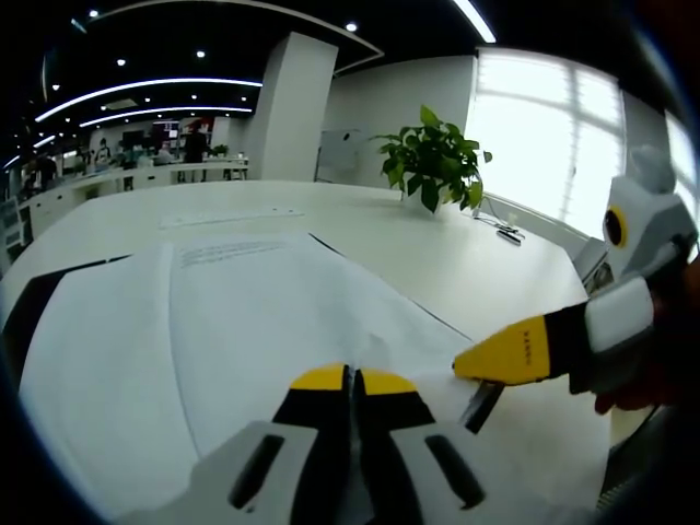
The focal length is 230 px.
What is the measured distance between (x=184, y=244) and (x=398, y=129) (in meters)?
2.895

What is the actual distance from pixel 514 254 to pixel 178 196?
0.935 m

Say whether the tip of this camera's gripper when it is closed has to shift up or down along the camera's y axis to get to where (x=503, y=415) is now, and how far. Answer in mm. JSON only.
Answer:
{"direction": "down", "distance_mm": 40}

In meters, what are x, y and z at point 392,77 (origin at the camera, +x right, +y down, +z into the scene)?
(0.551, -2.591, 2.411)

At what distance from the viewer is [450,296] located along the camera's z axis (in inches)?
9.34

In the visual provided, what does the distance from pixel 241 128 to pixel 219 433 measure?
23.872ft

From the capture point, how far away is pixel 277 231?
33.7 centimetres

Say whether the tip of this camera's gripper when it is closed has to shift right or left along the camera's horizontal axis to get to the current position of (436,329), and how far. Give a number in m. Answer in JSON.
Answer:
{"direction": "right", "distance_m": 0.060}

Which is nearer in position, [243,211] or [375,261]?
[375,261]

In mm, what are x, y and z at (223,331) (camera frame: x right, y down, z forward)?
(-80, 43, 122)

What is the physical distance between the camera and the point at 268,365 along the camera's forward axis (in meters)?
0.108

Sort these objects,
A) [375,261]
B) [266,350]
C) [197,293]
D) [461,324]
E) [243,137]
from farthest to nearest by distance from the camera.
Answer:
[243,137] > [375,261] > [461,324] > [197,293] > [266,350]

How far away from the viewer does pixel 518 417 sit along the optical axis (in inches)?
3.76

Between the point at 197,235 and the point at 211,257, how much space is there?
11.3cm

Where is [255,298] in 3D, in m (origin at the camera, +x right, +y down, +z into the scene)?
(-0.073, 0.026, 0.160)

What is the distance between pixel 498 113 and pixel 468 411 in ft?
8.553

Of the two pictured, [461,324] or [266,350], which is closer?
[266,350]

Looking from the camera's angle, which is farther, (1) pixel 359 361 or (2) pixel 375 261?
(2) pixel 375 261

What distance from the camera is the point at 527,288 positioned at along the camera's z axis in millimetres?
301

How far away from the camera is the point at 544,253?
658 millimetres

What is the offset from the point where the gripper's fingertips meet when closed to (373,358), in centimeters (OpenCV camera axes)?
(0.9, -0.2, 1.1)

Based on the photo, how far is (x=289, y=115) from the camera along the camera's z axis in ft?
7.335

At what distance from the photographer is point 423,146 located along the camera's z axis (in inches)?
25.49

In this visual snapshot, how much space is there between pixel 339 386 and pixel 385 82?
11.732 feet

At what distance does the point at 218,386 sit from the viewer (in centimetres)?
8.7

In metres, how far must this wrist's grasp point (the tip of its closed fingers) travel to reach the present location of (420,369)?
0.037

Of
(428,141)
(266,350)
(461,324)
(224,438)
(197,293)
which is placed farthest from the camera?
(428,141)
